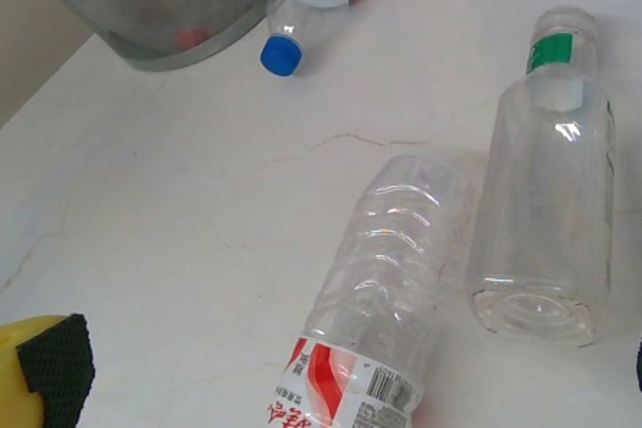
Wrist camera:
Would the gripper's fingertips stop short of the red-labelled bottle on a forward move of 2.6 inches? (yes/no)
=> yes
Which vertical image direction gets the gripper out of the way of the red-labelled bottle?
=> up
